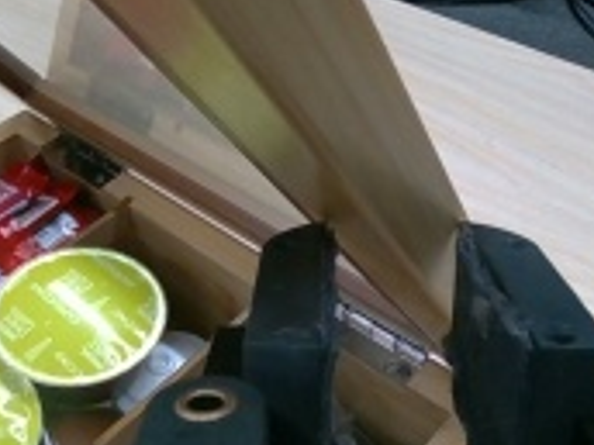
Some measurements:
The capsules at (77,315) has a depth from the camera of 9.1 in.
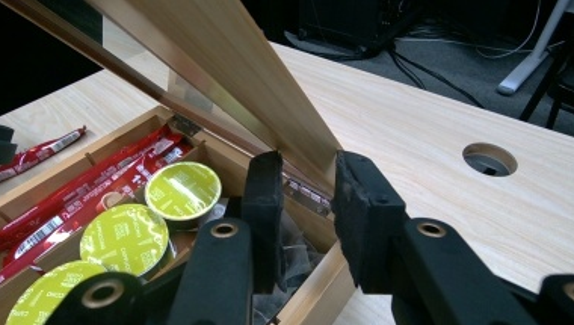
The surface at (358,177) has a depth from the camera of 3.4 in.
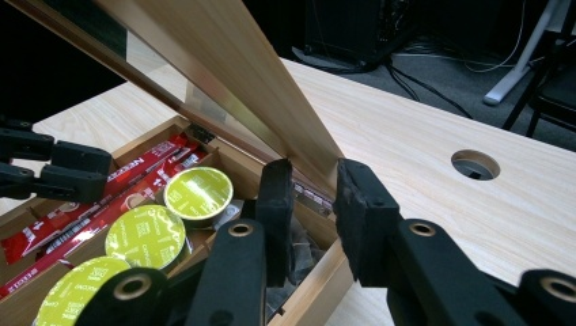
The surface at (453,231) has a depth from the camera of 10.8 in.
